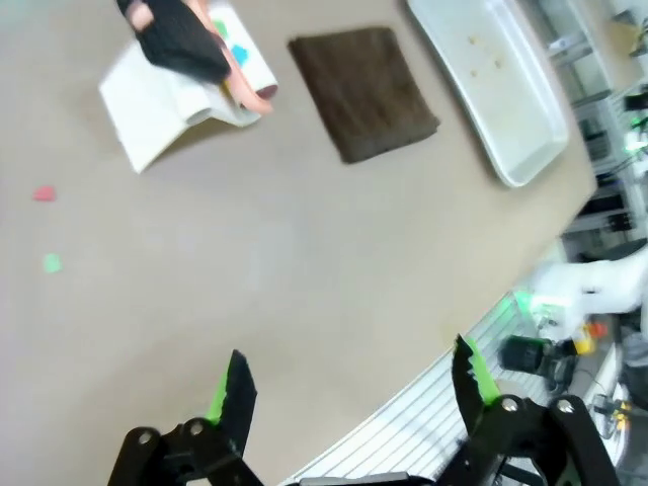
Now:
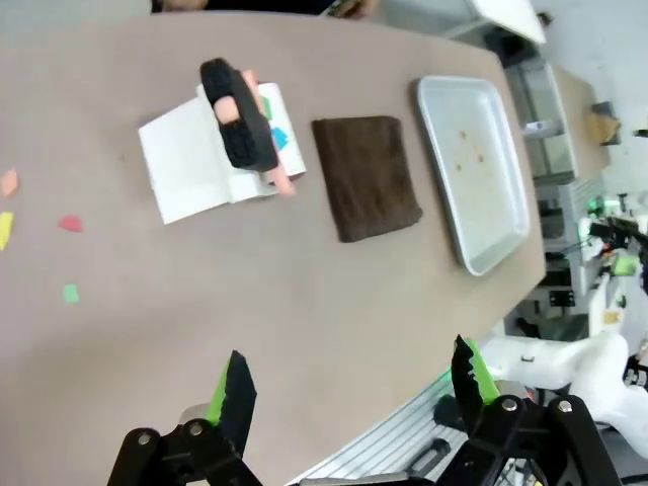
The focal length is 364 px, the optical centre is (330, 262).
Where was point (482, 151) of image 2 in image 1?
[497, 56]
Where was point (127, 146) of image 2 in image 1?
[90, 106]
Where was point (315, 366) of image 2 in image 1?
[338, 305]
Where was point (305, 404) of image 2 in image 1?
[333, 351]
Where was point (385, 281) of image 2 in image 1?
[408, 201]
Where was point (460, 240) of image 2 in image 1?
[489, 147]
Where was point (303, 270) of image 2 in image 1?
[304, 198]
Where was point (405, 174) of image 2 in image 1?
[409, 82]
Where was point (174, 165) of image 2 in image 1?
[134, 108]
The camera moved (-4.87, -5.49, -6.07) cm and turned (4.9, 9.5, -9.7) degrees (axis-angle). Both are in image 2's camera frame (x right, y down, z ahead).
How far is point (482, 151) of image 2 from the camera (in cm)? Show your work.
Match in image 1: (497, 56)
Lens distortion: too large to triangulate
Depth ≈ 71.5 cm
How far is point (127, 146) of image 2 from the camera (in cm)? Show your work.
Match in image 1: (90, 106)
Lens distortion: too large to triangulate
Depth ≈ 31.4 cm
